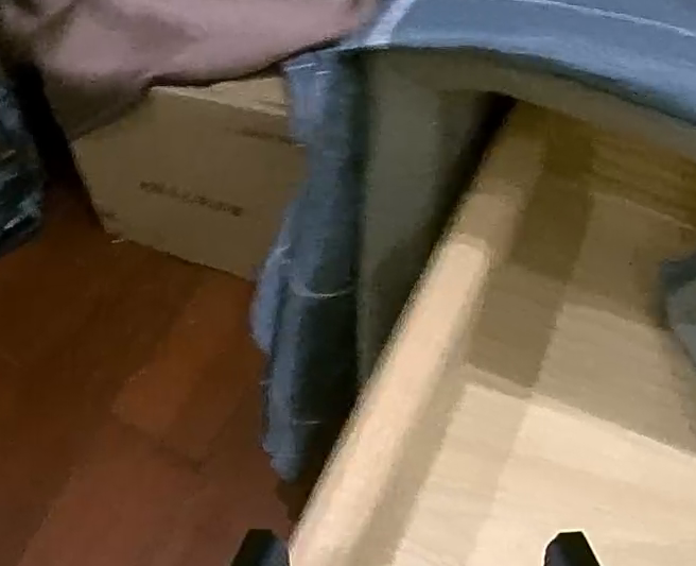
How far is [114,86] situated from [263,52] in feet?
0.45

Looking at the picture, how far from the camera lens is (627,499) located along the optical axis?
22.0cm

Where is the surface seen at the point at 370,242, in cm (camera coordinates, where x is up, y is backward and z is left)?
(1.4, -23.0, -0.8)

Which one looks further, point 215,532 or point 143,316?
point 143,316

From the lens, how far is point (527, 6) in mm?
158

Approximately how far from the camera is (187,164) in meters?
0.57

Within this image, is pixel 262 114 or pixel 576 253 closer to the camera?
pixel 576 253

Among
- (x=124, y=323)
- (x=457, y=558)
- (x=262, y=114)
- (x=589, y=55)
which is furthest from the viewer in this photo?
(x=124, y=323)

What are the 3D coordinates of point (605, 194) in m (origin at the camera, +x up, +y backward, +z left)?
(0.047, -0.309, -0.128)

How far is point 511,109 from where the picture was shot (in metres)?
0.24

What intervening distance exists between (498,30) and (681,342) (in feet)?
0.56

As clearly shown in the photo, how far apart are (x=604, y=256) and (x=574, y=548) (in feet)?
0.71

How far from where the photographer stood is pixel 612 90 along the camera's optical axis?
14.1 centimetres

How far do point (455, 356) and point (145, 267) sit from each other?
57.6 centimetres

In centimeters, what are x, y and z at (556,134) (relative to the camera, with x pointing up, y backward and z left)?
(7.1, -29.0, -9.6)

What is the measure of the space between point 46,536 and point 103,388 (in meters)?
0.16

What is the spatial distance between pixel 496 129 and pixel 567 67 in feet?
0.33

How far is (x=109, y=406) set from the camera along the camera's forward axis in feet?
1.98

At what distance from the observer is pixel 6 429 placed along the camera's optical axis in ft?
1.93

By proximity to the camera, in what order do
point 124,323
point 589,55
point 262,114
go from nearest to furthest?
1. point 589,55
2. point 262,114
3. point 124,323

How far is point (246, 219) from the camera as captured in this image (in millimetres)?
599

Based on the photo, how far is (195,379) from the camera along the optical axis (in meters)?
0.62

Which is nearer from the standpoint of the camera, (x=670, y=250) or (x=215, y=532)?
(x=670, y=250)
